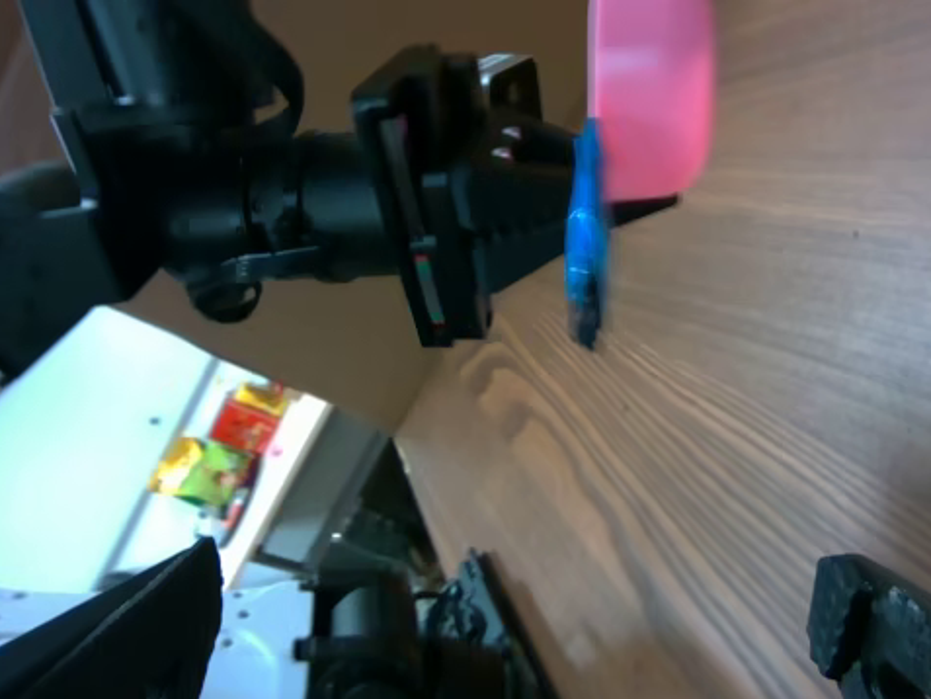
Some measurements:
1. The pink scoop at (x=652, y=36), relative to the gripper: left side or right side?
Right
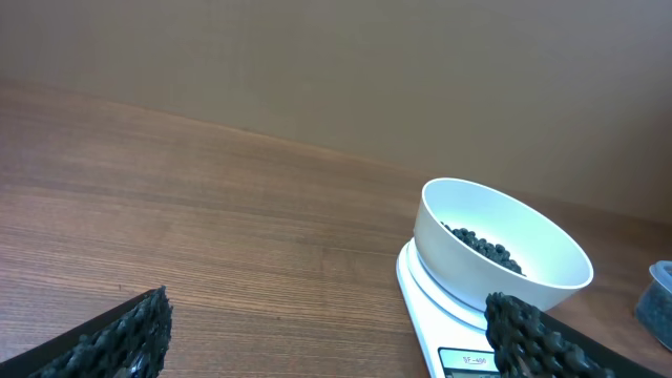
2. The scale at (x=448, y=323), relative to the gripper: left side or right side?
Right
